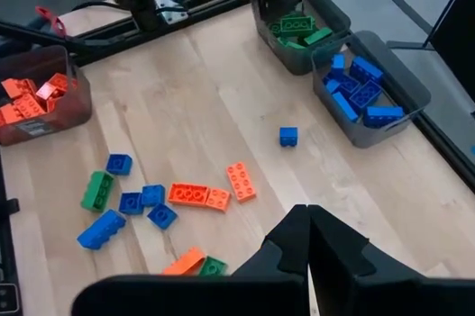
Input: How much length does the green block seen at column 96, row 194 have?
Output: 2.6 inches
Input: please estimate depth for the small blue block seen at column 160, row 215
Output: 18.7 inches
